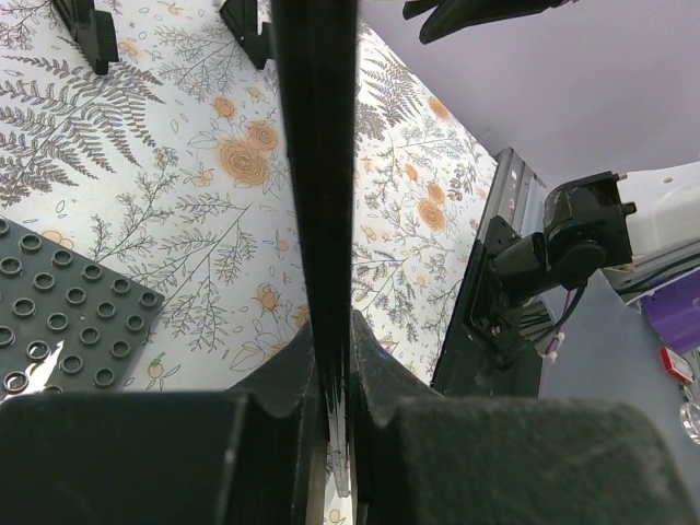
Input: How much distance separates the camera from the surface at (71, 108)?
(1) 0.279 m (2) 0.193 m (3) 0.092 m (4) 0.133 m
Output: 1
Input: Measure the surface at (124, 457) to the surface at (684, 408), straight line.
(1) 3.720 m (2) 7.818 m (3) 0.842 m (4) 1.770 m
Output: 3
Input: What is the depth value of the surface at (57, 241)?
(1) 0.239 m (2) 0.110 m (3) 0.519 m
Output: 1
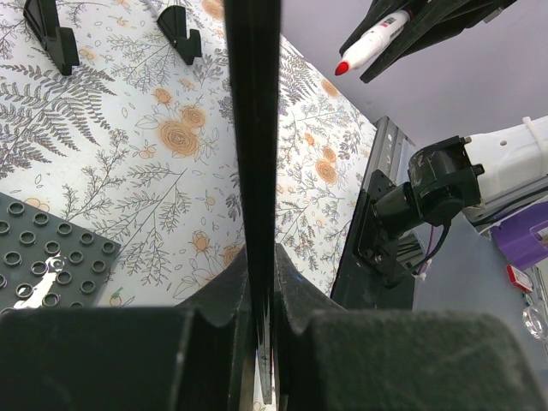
Input: How much distance separates the camera from the surface at (85, 169)?
(1) 0.279 m (2) 0.554 m (3) 0.141 m (4) 1.101 m
Output: 1
Input: Measure the surface at (145, 153) to the surface at (85, 169), straight line.
(1) 0.035 m (2) 0.059 m
Output: 2
Input: What is the depth value of the surface at (145, 153)?
(1) 0.571 m (2) 0.181 m (3) 0.321 m
Output: 3
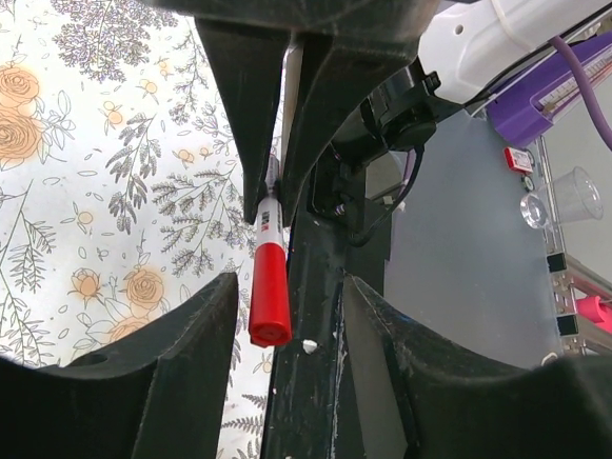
Input: How much distance separates the camera from the surface at (531, 285)?
(1) 1.092 m (2) 0.639 m
Output: 2
Input: Measure the surface at (440, 74) to the surface at (419, 327), straight line.
(1) 0.290 m (2) 0.567 m
Output: 1
Input: What is the depth value of the surface at (400, 238)?
(1) 0.986 m (2) 0.488 m
Output: 2
